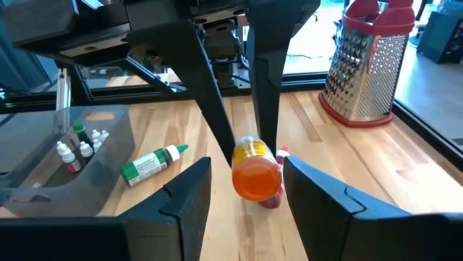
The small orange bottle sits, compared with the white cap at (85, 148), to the right in the photo.
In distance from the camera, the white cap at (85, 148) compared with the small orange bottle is farther.
